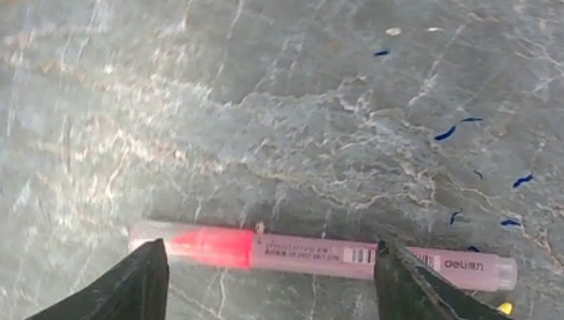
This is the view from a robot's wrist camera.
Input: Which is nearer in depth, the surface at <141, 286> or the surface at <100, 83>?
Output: The surface at <141, 286>
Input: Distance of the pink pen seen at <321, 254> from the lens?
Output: Roughly 18.6 cm
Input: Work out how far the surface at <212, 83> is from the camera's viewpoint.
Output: Roughly 18.7 cm
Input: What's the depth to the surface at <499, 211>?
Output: Roughly 18.1 cm
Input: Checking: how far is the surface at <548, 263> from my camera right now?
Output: Roughly 18.0 cm
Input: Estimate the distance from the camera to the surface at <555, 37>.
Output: Roughly 17.6 cm
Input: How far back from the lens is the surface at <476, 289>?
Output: Roughly 18.2 cm
